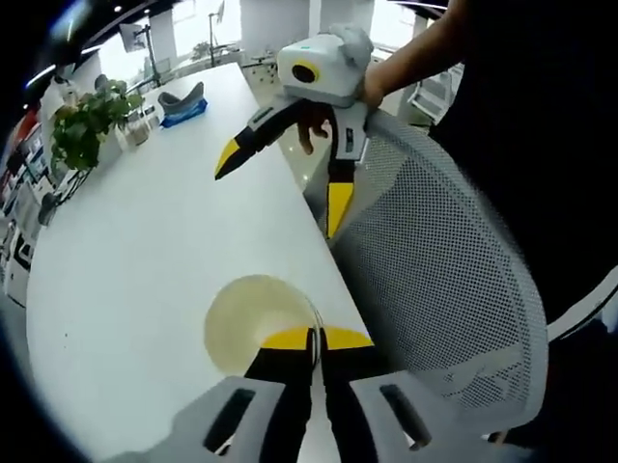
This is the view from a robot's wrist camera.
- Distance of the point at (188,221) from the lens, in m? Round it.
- Measured from the camera, the point at (188,221) is 0.30 m away.
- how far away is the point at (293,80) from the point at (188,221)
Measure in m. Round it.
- The distance from the point at (188,221) to the point at (293,80) is 0.27 m.
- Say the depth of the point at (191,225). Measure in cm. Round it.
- The point at (191,225) is at a depth of 30 cm.
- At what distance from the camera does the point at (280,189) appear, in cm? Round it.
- The point at (280,189) sits 34 cm from the camera.
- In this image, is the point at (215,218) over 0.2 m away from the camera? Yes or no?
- Yes.
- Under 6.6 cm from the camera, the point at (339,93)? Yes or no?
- No.
